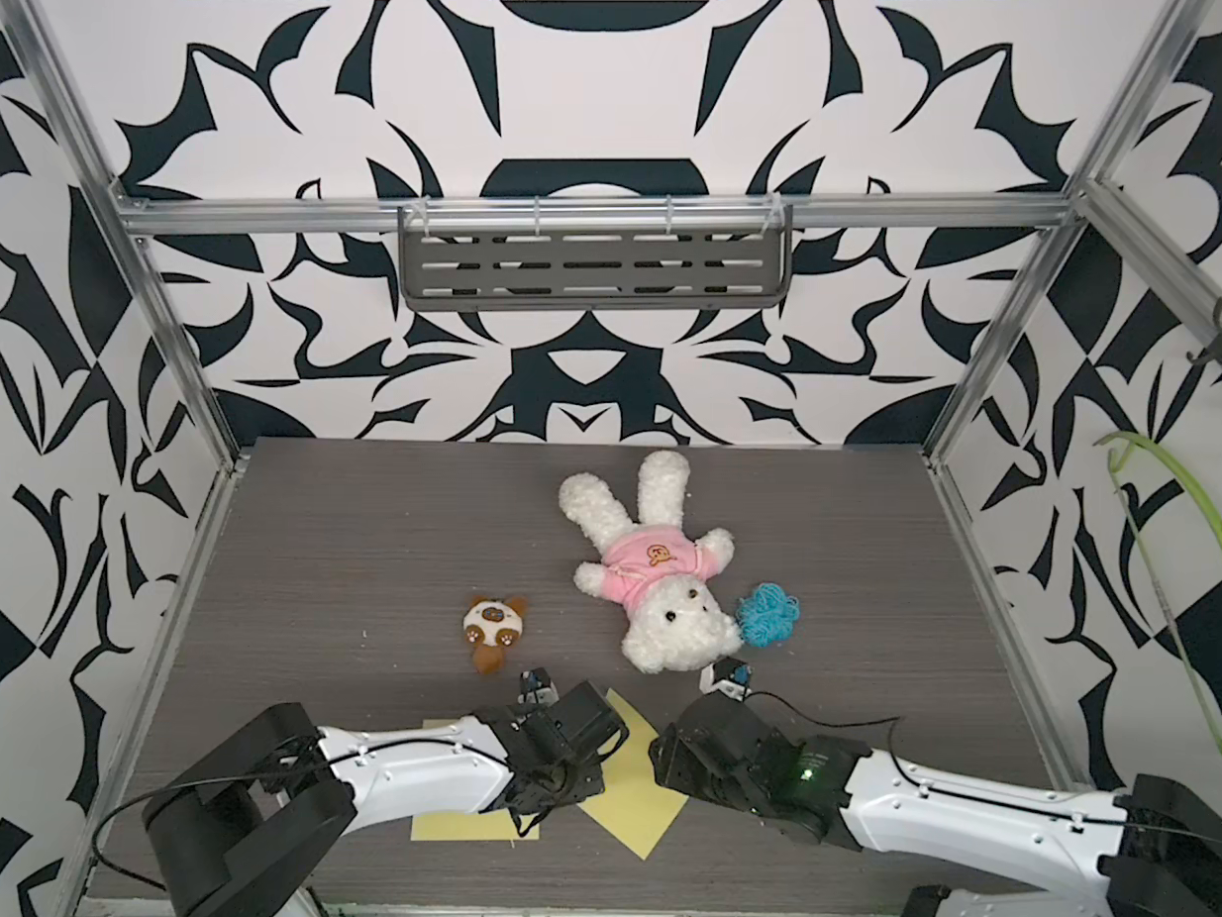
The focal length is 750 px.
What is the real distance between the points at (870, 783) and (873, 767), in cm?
1.6
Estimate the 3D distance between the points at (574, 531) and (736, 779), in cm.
47.4
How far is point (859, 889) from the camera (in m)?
0.82
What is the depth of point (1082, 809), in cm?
48.0
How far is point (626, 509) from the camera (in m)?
1.05
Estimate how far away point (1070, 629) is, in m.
0.97
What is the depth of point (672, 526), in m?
1.04
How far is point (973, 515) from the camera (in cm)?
119.2
